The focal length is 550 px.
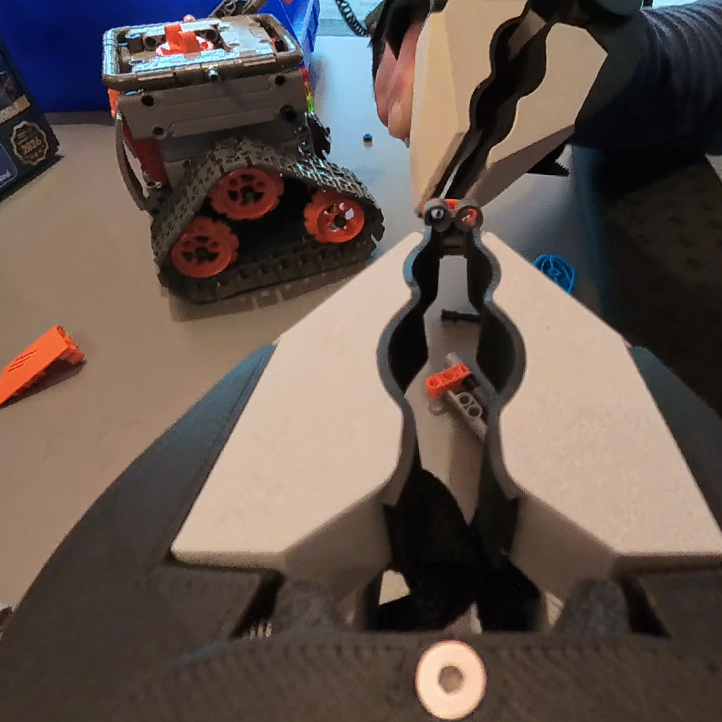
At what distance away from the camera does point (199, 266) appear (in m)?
0.331

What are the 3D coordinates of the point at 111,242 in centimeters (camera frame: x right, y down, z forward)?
(-15.5, -8.0, 38.4)

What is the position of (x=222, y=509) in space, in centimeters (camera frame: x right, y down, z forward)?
(-1.6, 1.7, 7.5)

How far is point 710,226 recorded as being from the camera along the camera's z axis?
300 millimetres

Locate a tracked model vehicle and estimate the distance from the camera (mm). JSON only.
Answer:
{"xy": [238, 150], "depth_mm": 292}

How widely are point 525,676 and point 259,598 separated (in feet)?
0.096

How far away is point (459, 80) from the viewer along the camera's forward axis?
157 mm

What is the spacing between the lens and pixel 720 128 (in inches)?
12.68

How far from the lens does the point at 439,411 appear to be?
0.266 meters

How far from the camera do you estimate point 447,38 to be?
158mm

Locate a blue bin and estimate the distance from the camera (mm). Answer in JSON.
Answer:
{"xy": [81, 36], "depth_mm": 469}

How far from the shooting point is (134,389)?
29.8cm

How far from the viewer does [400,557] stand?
21.9 centimetres
